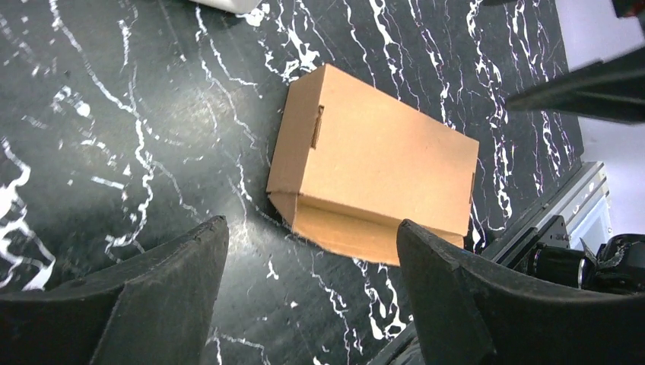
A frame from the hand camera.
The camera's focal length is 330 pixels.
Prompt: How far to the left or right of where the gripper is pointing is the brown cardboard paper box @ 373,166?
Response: right by 0.044 m

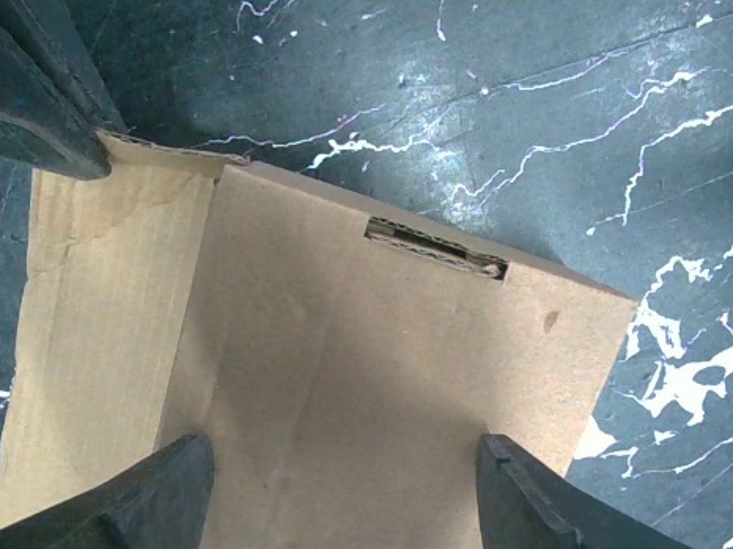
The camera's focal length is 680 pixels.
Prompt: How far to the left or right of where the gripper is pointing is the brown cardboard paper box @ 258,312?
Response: left by 0.016 m

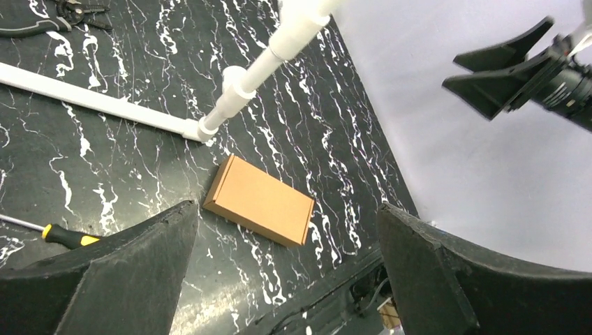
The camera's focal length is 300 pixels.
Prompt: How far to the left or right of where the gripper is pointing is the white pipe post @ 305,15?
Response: right by 0.017 m

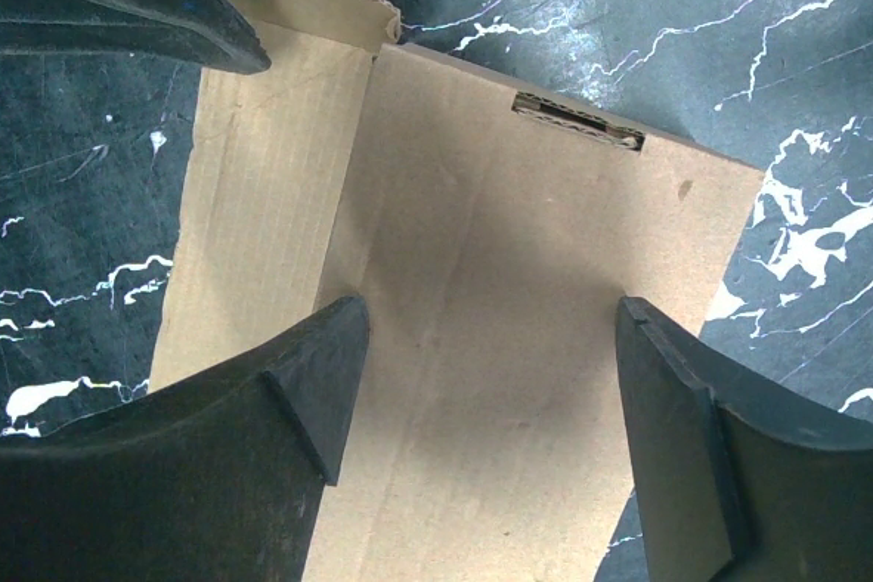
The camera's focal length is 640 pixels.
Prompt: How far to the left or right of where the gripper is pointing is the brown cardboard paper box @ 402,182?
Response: left by 0.018 m

